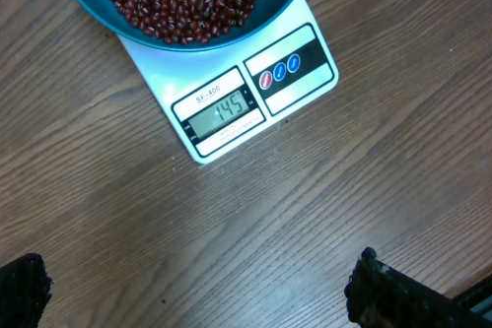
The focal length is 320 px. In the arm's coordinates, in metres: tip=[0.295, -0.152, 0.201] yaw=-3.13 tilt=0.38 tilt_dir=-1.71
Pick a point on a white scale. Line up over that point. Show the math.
White scale: pixel (229, 89)
Going straight down, the gripper lands at: (190, 177)
Offset right in the picture ≈ 0.033 m
Offset up in the picture ≈ 0.081 m
Picture right, in the arm's axes = (cos(yaw), sin(yaw)) = (cos(-3.13), sin(-3.13)) = (-1.000, -0.012)
Picture up, in the arm's axes = (-sin(yaw), cos(yaw)) = (0.012, -1.000)
Move = offset right × picture right + offset up × picture up = 0.033 × (-1.000, -0.012) + 0.081 × (0.012, -1.000) = (-0.032, -0.081) m
Goal = tip + move = (0.295, -0.152) + (-0.032, -0.081) = (0.263, -0.233) m
Distance to move = √((-0.032)² + (-0.081)²) = 0.087 m
Lined up before moving (within 0.02 m)? 0.087 ≥ 0.02, so no
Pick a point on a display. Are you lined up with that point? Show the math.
Display: pixel (229, 108)
Going straight down, the gripper lands at: (190, 177)
Offset right in the picture ≈ 0.034 m
Offset up in the picture ≈ 0.064 m
Picture right, in the arm's axes = (cos(yaw), sin(yaw)) = (cos(-3.13), sin(-3.13)) = (-1.000, -0.012)
Picture up, in the arm's axes = (-sin(yaw), cos(yaw)) = (0.012, -1.000)
Move = offset right × picture right + offset up × picture up = 0.034 × (-1.000, -0.012) + 0.064 × (0.012, -1.000) = (-0.033, -0.064) m
Goal = tip + move = (0.295, -0.152) + (-0.033, -0.064) = (0.262, -0.216) m
Distance to move = √((-0.033)² + (-0.064)²) = 0.072 m
Lined up (within 0.02 m)? 0.072 ≥ 0.02, so no
